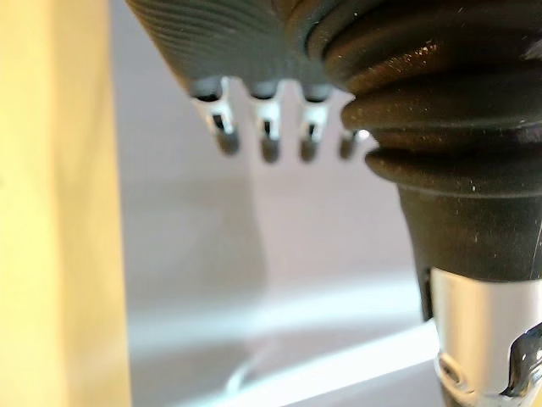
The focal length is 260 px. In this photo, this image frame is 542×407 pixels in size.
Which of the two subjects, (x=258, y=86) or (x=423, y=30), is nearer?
(x=423, y=30)

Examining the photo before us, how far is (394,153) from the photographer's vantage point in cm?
6.0

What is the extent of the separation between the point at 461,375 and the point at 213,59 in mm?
123

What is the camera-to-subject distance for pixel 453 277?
62mm

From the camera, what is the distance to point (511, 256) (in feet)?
0.170

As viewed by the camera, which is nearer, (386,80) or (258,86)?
(386,80)

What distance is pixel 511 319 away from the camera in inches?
2.25

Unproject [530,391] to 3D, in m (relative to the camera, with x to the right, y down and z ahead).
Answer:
(0.064, 0.046, 0.064)

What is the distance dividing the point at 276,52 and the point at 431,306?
0.088 m

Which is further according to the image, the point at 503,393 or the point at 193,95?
the point at 193,95

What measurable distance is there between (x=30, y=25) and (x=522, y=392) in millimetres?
400

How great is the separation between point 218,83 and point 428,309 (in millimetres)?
114

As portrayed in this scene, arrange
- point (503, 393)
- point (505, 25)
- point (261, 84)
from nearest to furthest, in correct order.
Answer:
point (505, 25)
point (503, 393)
point (261, 84)

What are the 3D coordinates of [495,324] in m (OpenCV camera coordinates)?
(0.050, 0.026, 0.059)

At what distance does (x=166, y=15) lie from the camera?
0.072m

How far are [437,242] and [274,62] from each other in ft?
0.243

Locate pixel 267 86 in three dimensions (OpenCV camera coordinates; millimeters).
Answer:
(-5, -50, 106)

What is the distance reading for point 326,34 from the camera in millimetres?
60

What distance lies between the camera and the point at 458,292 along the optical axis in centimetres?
6.2

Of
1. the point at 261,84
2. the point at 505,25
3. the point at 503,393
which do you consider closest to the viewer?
the point at 505,25

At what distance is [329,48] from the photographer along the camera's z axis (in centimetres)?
6.6

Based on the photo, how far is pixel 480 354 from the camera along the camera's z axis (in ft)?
0.205

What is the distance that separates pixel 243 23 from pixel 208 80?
4.0 cm
